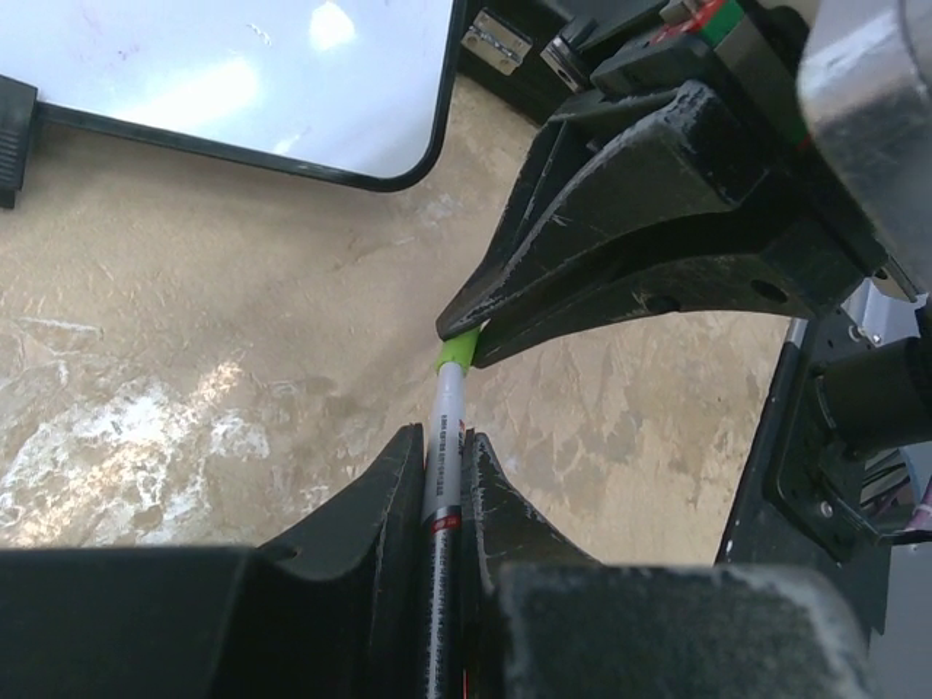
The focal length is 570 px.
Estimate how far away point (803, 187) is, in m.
0.101
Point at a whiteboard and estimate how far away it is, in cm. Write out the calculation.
Position in the image: (309, 83)
Opposite edges: (40, 90), (441, 90)
Apparent span = 441 − 40 = 401 px
Real span ≈ 13.2 cm
Depth = focal length × real span / apparent span = 570 × 13.2 / 401 = 18.8 cm
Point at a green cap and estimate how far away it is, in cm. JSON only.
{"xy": [457, 350], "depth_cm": 18.8}
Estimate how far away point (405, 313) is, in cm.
24.8
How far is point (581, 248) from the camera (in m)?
0.144
